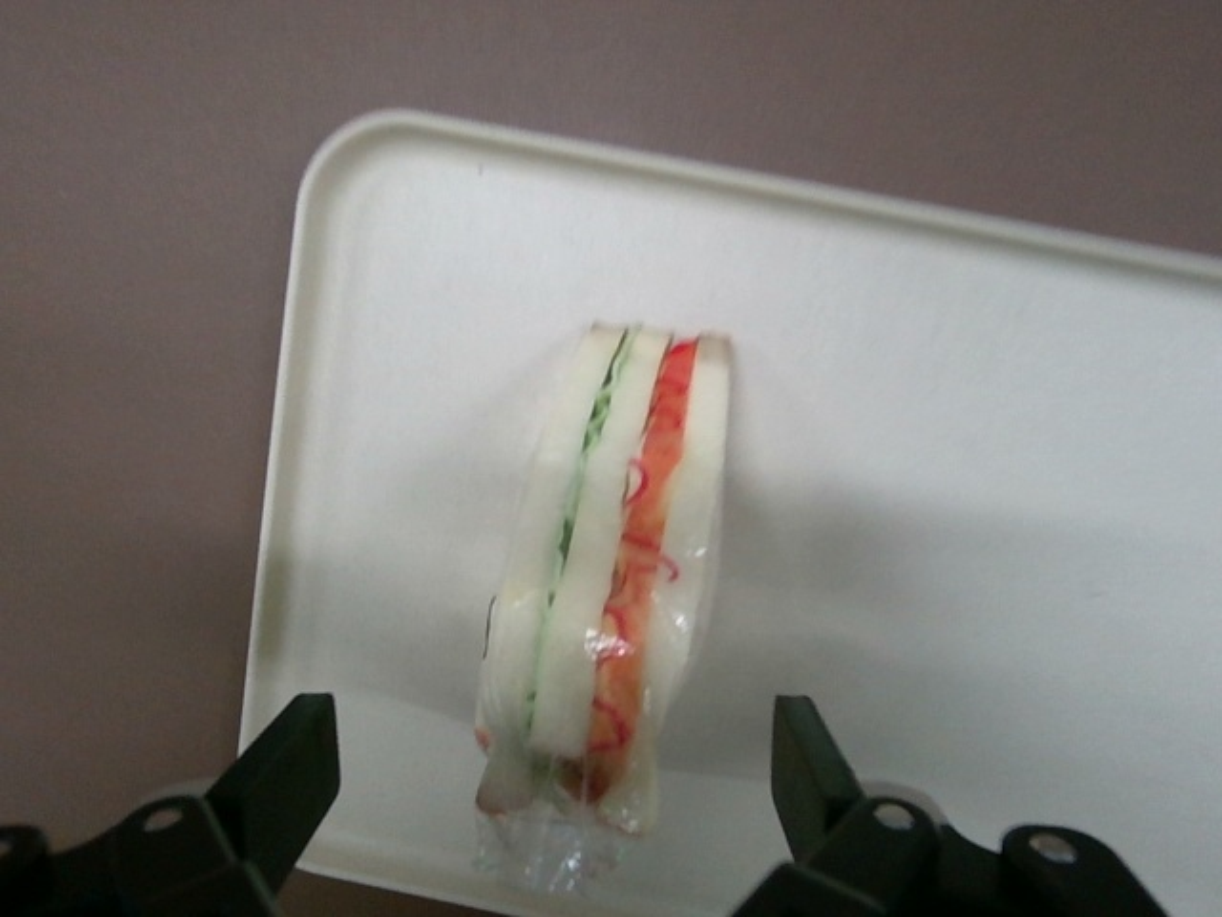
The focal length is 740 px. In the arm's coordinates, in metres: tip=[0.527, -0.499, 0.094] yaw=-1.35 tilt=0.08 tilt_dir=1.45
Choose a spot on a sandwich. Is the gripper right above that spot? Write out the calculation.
Sandwich: pixel (610, 572)
Spot straight below the gripper: (568, 683)
Gap right in the image: about 0.010 m
Gap up in the image: about 0.024 m
Image right, in the arm's axes = (cos(yaw), sin(yaw)) = (cos(-1.35), sin(-1.35)) = (0.219, -0.976)
Image up, in the arm's axes = (-sin(yaw), cos(yaw)) = (0.976, 0.219)
Move = gap right * image right + gap up * image up = 0.010 * (0.219, -0.976) + 0.024 * (0.976, 0.219) = (0.026, -0.005) m
Goal = tip + move = (0.527, -0.499) + (0.026, -0.005) = (0.553, -0.504) m
Length of the move = sqrt(0.026^2 + (-0.005)^2) = 0.026 m
Lined up (within 0.02 m)? 0.026 >= 0.02, so no
